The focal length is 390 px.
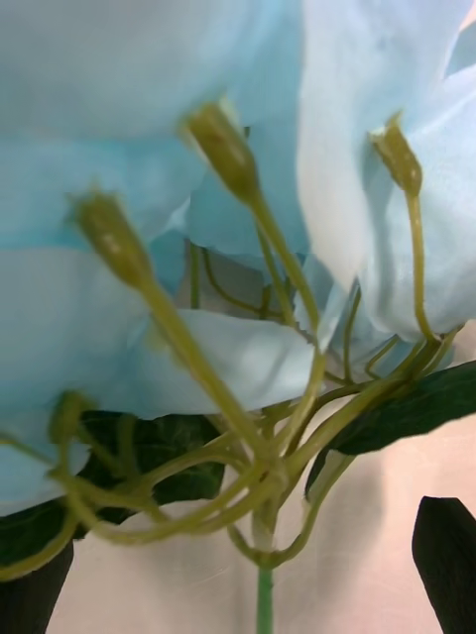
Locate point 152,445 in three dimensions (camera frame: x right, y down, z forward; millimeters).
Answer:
(-20, 31, 94)

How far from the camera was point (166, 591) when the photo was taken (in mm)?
126

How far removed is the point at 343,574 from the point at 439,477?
4.4cm

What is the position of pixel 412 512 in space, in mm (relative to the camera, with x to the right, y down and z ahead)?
(57, 62, 122)

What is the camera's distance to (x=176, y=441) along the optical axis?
9.5 centimetres

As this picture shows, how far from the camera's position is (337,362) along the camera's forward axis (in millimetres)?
119

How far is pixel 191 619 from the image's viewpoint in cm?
12.6

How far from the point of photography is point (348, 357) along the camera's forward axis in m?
0.12

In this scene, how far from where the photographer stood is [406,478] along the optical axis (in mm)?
122

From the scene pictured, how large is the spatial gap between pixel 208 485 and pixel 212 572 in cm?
4.5

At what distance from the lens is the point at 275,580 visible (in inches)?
4.91

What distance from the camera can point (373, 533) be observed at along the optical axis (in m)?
0.12

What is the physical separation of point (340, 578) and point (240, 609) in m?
0.03

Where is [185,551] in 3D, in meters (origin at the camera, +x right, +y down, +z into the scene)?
(-0.015, 0.075, 0.125)

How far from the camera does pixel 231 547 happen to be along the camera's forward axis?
0.12 metres

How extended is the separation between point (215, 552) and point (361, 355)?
7.9cm

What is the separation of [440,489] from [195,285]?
3.94 inches

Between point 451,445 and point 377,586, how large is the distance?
0.05 m
